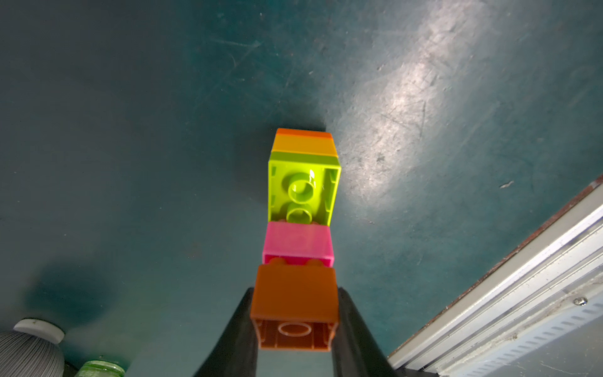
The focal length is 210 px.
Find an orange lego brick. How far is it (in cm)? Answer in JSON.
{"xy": [294, 316], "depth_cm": 7.6}
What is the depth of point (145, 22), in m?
0.10
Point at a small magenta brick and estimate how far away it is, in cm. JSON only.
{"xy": [296, 242], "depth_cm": 9.5}
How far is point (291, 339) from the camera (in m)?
0.09
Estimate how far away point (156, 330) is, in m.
0.25
